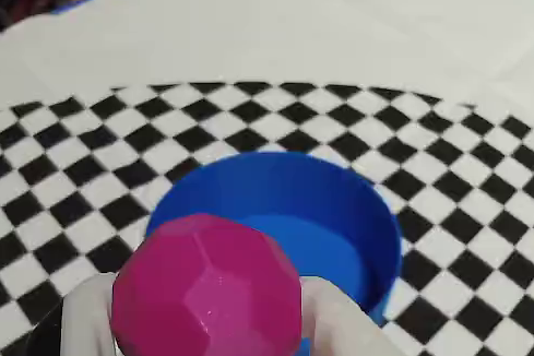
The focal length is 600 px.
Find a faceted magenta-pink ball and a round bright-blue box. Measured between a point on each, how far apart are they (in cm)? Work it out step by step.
Faceted magenta-pink ball: pixel (206, 301), depth ≈ 10.5 cm
Round bright-blue box: pixel (321, 211), depth ≈ 28.0 cm
Gap in the image plane ≈ 4.5 cm
Depth gap = 28.0 - 10.5 = 17.5 cm
Distance = √(gap in the image plane² + depth gap²) = √(4.5² + 17.5²) = 18.1 cm
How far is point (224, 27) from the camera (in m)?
0.426
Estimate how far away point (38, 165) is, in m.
0.323
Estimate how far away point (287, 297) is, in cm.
11.4
